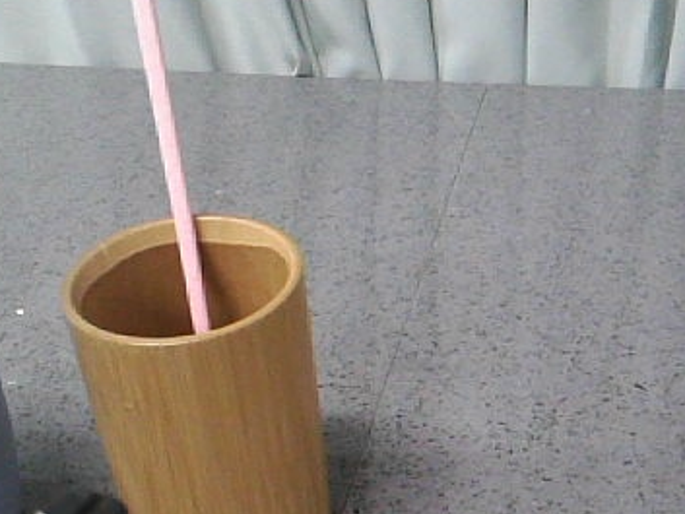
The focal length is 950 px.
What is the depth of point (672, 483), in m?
0.41
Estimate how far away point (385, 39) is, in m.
0.78
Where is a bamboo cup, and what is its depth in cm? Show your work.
Location: (206, 417)
Edge pixels: (97, 425), (317, 401)
Span in the image = √((317 − 97)² + (425 − 401)²) = 221 px
True span ≈ 7.7 cm
Distance from the camera = focal length × true span ÷ span in the image = 950 × 7.7 ÷ 221 = 33.1 cm
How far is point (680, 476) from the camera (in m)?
0.42
